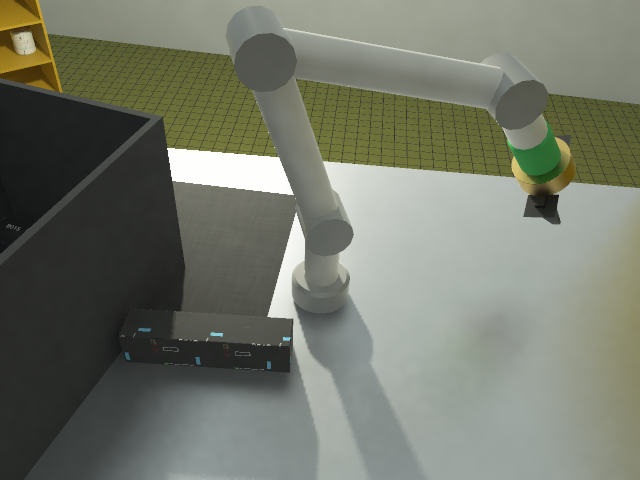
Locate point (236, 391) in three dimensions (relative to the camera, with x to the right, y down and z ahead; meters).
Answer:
(-0.088, 0.160, 0.664)

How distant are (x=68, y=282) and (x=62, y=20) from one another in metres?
3.145

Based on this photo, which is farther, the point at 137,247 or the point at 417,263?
the point at 417,263

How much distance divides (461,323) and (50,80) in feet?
6.925

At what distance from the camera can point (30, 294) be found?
0.525 metres

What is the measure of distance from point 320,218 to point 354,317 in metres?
0.150

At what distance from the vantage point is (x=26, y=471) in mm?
584

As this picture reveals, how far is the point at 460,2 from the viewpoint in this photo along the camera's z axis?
111.63 inches

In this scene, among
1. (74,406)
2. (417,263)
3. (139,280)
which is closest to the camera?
(74,406)

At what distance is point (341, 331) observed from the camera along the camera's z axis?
0.730m

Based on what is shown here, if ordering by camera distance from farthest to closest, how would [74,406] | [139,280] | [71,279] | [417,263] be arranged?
1. [417,263]
2. [139,280]
3. [74,406]
4. [71,279]

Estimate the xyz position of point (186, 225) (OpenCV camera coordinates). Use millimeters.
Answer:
(-183, -20, 860)

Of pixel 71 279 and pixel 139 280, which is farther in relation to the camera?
pixel 139 280

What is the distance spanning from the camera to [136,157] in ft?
2.050

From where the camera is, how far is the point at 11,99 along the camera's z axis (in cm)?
70.3

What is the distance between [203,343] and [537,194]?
1.318 feet

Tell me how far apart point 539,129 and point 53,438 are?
573mm

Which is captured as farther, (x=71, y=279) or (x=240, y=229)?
(x=240, y=229)

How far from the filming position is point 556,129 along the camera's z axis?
109.89 inches

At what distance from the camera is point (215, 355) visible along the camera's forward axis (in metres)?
0.670

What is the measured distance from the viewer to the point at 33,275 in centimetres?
52.2

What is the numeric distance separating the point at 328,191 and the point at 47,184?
0.368 meters

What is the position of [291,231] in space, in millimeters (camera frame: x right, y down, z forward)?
(-39, -12, 859)
